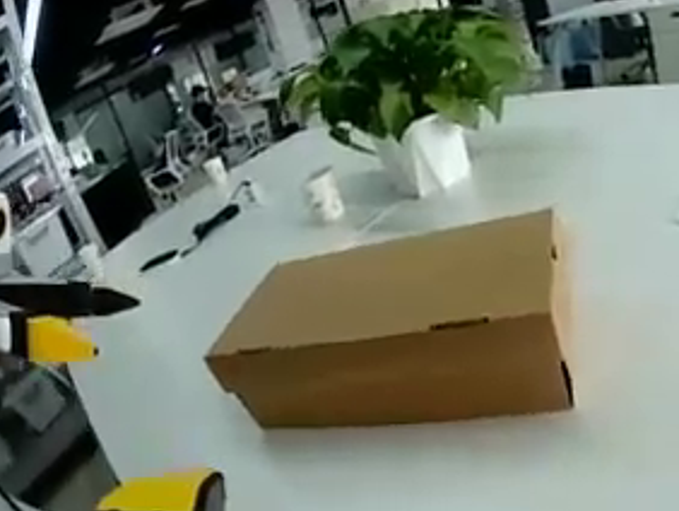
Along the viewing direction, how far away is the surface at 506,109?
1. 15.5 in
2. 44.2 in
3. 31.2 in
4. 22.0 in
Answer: 2
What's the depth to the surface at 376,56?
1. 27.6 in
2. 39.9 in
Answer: 1
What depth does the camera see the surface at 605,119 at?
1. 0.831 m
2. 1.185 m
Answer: 1
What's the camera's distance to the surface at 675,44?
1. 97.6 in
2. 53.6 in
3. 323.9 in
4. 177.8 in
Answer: 1
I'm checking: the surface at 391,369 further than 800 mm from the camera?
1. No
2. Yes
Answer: 1
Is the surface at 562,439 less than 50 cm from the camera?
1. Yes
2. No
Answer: 1
